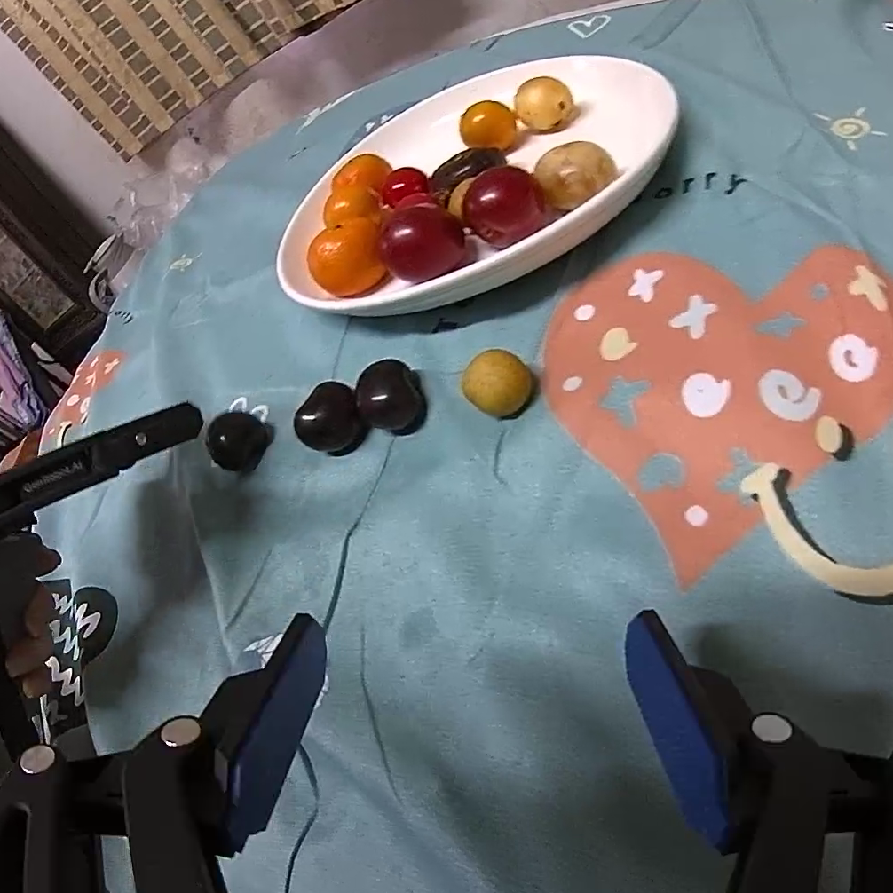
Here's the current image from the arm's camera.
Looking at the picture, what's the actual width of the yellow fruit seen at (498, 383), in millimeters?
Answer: 27mm
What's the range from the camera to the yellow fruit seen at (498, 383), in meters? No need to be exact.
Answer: 0.20m
